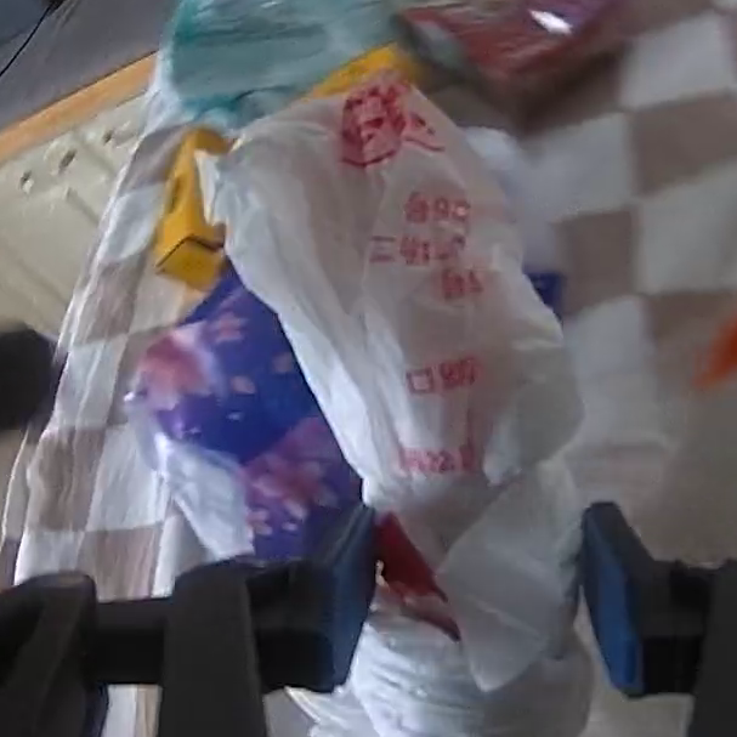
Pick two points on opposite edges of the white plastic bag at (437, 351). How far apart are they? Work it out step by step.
Actual size ≈ 8.0 cm
Edge pixels: (298, 103), (572, 591)
Size in the image = √((572 - 298)² + (591 - 103)²) = 560 px
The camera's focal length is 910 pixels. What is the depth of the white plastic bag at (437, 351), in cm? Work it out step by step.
Depth = focal length · actual size / size in the image = 910 · 8.0 / 560 = 13.0 cm
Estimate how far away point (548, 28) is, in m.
0.291
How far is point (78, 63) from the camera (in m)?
1.031
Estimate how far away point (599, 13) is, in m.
0.289
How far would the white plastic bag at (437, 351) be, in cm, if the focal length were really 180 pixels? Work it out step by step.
Depth = focal length · actual size / size in the image = 180 · 8.0 / 560 = 2.6 cm
